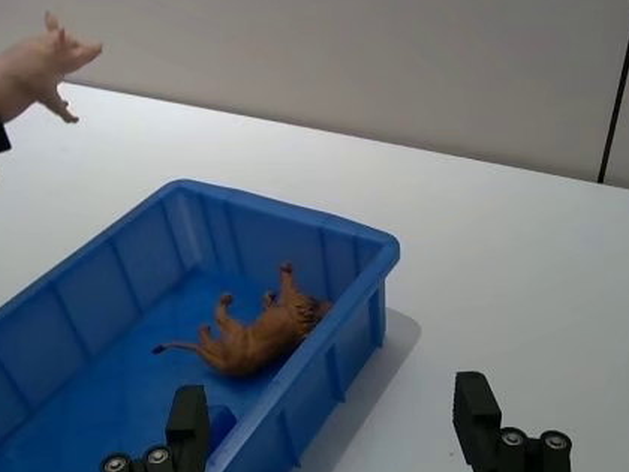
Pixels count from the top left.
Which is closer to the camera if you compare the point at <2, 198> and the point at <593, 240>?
the point at <593, 240>

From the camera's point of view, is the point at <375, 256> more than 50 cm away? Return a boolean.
false

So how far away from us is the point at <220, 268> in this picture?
43.6 cm

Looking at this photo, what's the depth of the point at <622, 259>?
40.9 cm

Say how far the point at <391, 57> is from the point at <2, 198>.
39.1 cm

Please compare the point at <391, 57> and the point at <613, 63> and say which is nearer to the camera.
the point at <613, 63>

